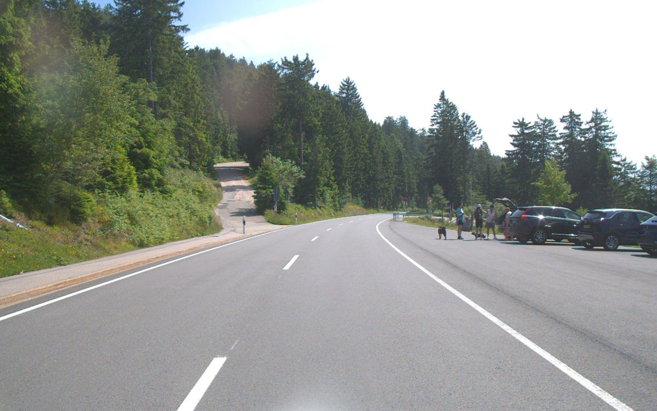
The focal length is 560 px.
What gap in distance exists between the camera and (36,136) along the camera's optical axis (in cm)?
2042

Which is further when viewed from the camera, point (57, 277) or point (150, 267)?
point (150, 267)

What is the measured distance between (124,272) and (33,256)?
293cm

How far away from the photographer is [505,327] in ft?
23.5

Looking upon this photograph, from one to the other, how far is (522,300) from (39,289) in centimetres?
818

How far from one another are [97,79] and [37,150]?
3.16 m

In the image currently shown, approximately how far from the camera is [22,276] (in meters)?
12.7

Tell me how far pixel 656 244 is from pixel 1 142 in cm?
2230

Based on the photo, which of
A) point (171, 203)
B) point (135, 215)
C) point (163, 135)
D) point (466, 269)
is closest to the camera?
point (466, 269)

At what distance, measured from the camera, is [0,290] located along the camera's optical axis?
9884 mm

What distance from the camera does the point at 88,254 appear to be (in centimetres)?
1735

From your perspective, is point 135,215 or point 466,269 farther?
point 135,215

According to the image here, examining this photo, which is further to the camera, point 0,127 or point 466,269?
point 0,127

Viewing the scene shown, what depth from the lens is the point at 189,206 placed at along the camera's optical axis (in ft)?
112

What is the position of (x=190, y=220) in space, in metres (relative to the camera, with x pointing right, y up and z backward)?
(-8.15, -0.82, -33.52)

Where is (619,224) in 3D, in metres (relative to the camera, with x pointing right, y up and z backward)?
(11.39, -0.72, -21.96)

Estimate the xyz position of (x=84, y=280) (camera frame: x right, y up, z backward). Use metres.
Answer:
(-4.89, -1.44, -11.34)

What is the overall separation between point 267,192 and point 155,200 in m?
27.6

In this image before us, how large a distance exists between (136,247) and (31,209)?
13.4 feet

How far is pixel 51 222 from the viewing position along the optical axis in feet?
61.6

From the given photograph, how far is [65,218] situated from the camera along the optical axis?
772 inches

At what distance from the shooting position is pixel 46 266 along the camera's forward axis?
14.6 meters

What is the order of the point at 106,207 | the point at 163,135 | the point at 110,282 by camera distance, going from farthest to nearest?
the point at 163,135, the point at 106,207, the point at 110,282
